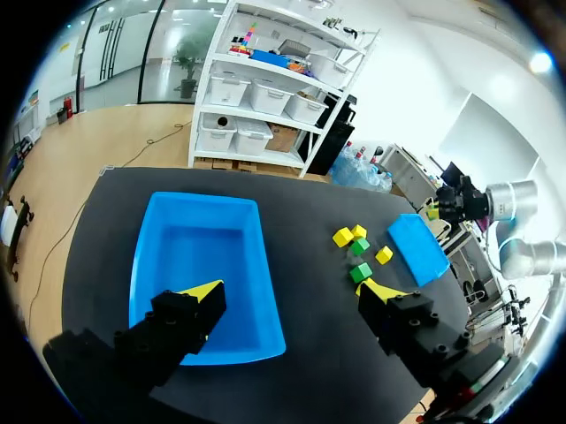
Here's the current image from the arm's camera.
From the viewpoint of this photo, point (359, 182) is 183 centimeters away.
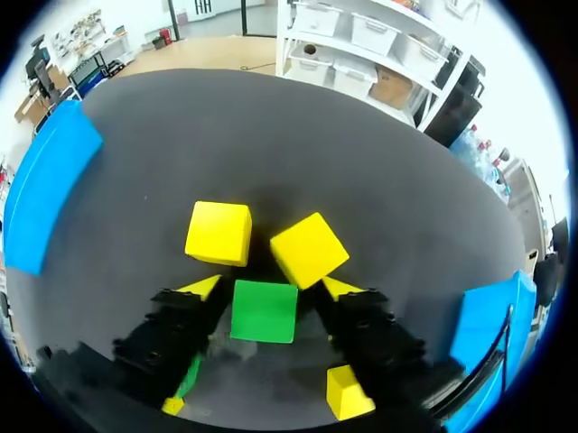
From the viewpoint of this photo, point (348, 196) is 13 centimeters away.
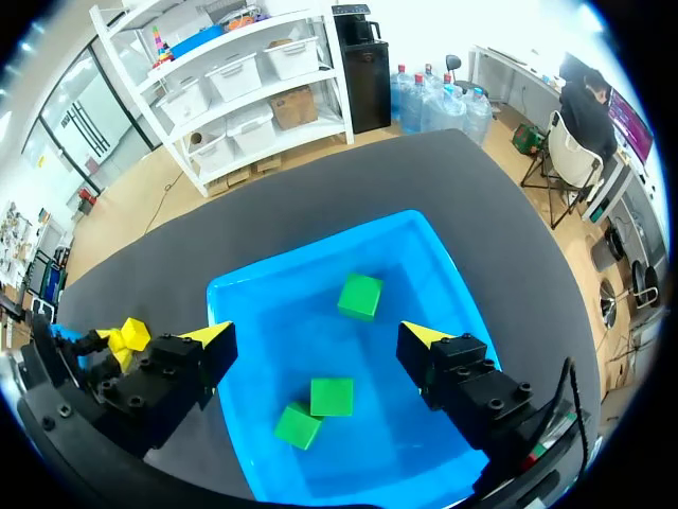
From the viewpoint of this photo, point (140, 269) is 27 centimeters away.
